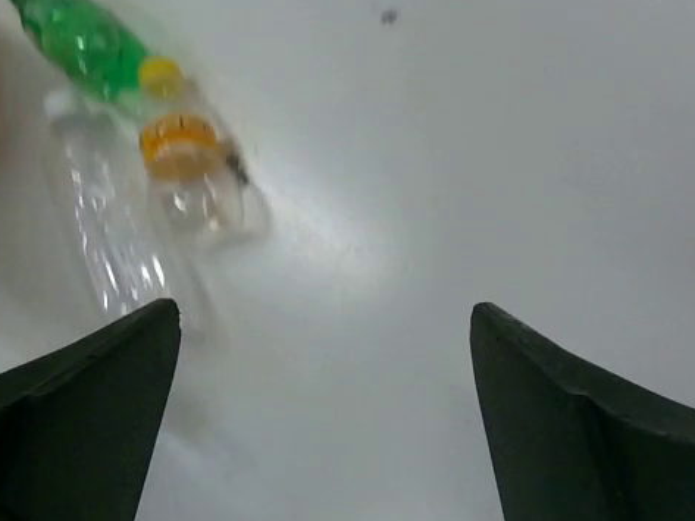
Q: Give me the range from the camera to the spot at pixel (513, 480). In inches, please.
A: Approximately 4.3 in.
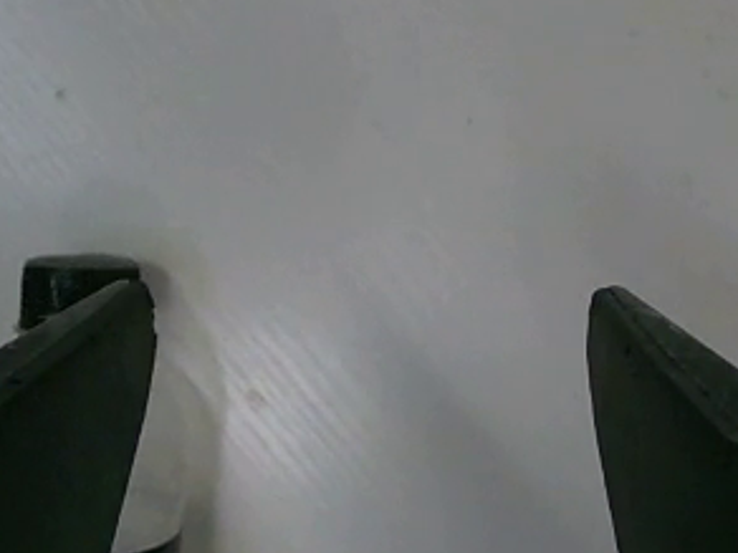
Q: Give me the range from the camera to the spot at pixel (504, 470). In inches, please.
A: Approximately 11.2 in.
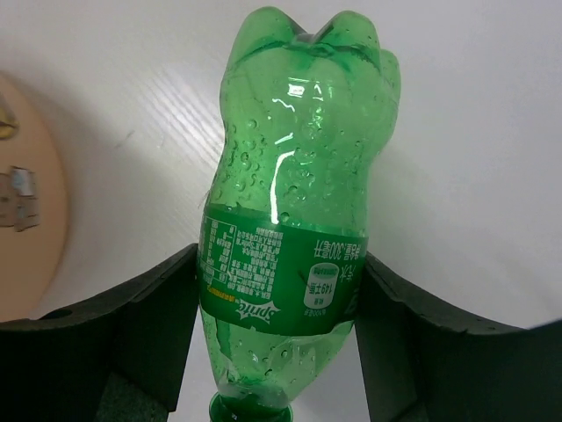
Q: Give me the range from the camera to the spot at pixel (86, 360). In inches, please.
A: Approximately 2.5 in.
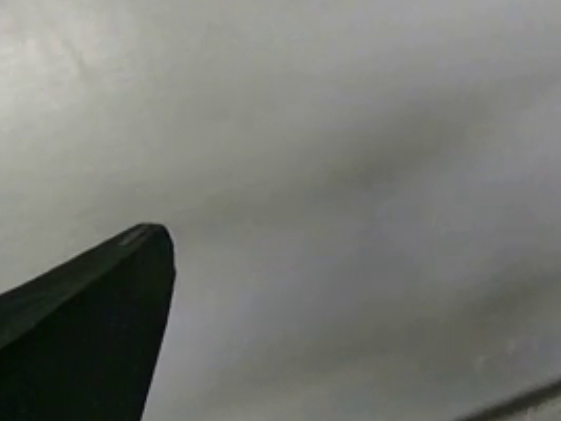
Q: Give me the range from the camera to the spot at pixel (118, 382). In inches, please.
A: Approximately 5.2 in.
